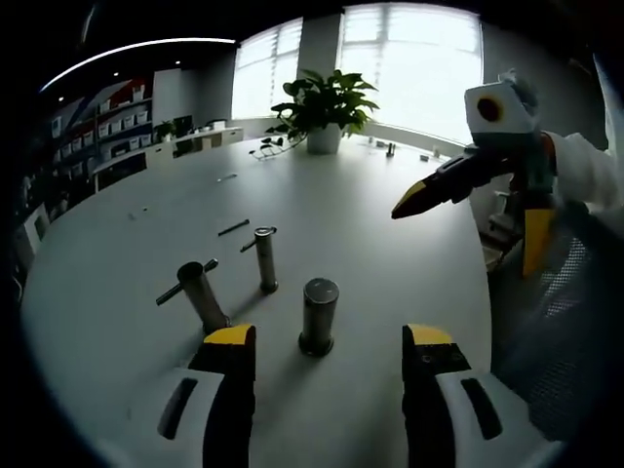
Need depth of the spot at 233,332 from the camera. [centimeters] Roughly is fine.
9 centimeters
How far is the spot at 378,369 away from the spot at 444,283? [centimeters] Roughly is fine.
14 centimeters
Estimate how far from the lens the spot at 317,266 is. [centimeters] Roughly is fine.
22 centimeters
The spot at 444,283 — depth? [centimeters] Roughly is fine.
21 centimeters
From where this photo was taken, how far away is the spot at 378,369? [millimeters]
128 millimeters
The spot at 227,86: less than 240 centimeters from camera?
No
